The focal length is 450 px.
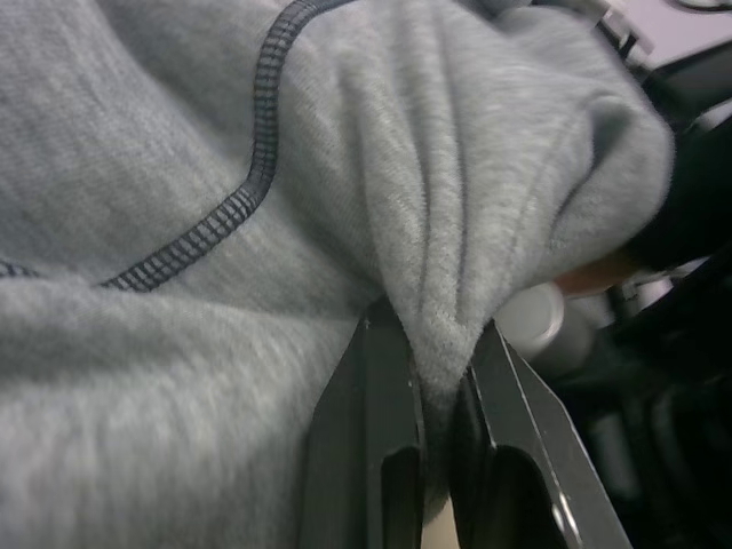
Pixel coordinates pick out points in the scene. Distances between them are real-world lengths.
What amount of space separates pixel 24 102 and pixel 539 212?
88mm

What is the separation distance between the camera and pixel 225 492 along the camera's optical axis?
2.35 inches

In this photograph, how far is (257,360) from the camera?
72mm

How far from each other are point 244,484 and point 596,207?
0.083 metres

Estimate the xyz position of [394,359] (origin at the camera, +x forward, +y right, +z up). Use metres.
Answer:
(0.066, 0.004, -0.012)

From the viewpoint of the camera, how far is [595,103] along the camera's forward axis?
3.55 inches

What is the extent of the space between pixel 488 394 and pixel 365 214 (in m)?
0.040

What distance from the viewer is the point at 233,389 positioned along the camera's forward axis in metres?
0.066

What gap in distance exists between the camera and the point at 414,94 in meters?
0.089

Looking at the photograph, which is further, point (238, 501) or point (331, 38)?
point (331, 38)

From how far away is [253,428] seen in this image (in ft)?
0.210

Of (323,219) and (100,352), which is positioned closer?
(100,352)

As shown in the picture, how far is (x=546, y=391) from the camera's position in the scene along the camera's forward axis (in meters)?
0.065

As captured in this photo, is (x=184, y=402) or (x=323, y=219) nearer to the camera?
(x=184, y=402)

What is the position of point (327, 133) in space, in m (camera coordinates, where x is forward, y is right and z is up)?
(0.089, -0.008, 0.028)

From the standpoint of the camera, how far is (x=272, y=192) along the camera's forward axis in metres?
0.096

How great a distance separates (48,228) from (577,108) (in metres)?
0.099

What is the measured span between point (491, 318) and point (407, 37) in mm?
65

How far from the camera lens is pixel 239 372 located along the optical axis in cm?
6.8

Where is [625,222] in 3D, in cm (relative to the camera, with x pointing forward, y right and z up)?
(9.6, 5.5, 1.2)

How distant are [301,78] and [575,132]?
5.5 cm
